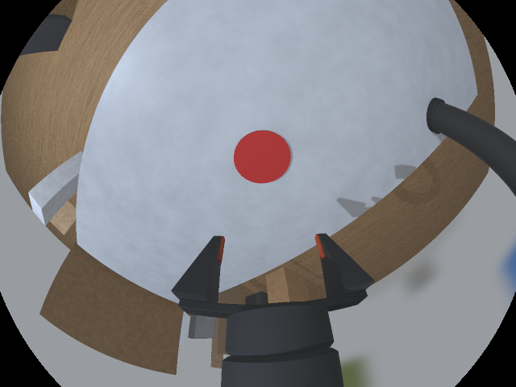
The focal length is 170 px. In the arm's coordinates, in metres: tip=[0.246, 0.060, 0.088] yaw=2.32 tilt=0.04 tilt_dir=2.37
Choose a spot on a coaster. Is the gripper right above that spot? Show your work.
Coaster: pixel (262, 156)
Spot straight below the gripper: (258, 157)
Gap right in the picture ≈ 0.006 m
Gap up in the picture ≈ 0.002 m
Picture right, in the arm's axes = (cos(yaw), sin(yaw)) = (cos(2.32), sin(2.32)) = (-0.681, 0.732)
Picture up, in the arm's axes = (-sin(yaw), cos(yaw)) = (-0.732, -0.681)
Move = gap right × picture right + gap up × picture up = 0.006 × (-0.681, 0.732) + 0.002 × (-0.732, -0.681) = (-0.006, 0.003) m
Target = tip + move = (0.246, 0.060) + (-0.006, 0.003) = (0.240, 0.063) m
Distance to move = √((-0.006)² + 0.003²) = 0.007 m
Lined up (within 0.02 m)? 0.007 < 0.02, so yes
